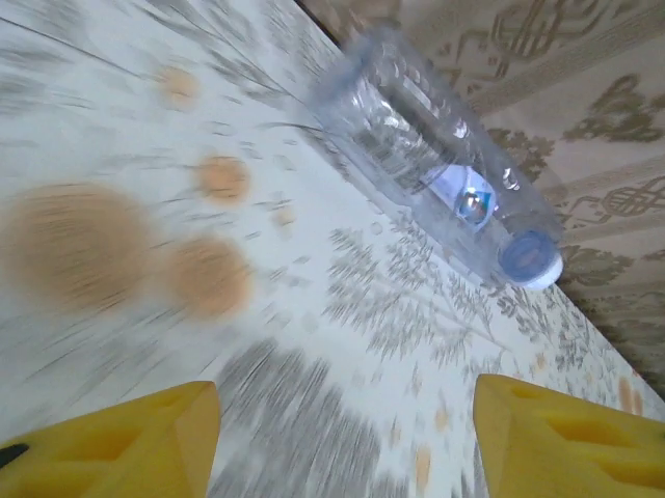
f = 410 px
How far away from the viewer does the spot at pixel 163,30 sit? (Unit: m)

0.150

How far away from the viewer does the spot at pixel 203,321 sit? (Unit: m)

0.141

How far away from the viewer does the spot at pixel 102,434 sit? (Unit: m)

0.072

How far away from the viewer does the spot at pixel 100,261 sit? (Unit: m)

0.123

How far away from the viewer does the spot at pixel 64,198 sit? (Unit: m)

0.120

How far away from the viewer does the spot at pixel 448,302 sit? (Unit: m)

0.238

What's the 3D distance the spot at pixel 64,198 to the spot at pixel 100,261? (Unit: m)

0.021

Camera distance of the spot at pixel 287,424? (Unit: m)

0.155

